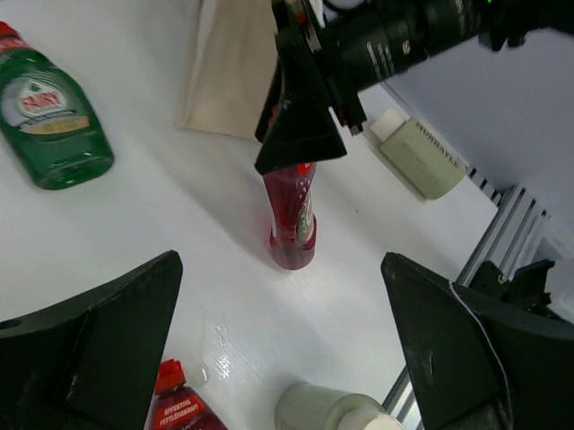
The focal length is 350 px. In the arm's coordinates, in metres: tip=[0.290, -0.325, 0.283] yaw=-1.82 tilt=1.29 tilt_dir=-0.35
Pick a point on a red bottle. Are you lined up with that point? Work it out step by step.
Red bottle: pixel (293, 226)
Where the gripper would land, going straight down: (199, 327)
Gap right in the image ≈ 0.069 m
Gap up in the image ≈ 0.090 m
Image right, in the arm's axes = (cos(yaw), sin(yaw)) = (cos(-1.82), sin(-1.82)) = (-0.247, -0.969)
Image up, in the arm's axes = (-sin(yaw), cos(yaw)) = (0.969, -0.247)
Move = gap right · image right + gap up · image up = 0.069 · (-0.247, -0.969) + 0.090 · (0.969, -0.247) = (0.070, -0.089) m
Goal = tip + move = (0.290, -0.325) + (0.070, -0.089) = (0.360, -0.414) m
Distance to move = √(0.070² + (-0.089)²) = 0.113 m
Lined up (within 0.02 m)? 0.113 ≥ 0.02, so no
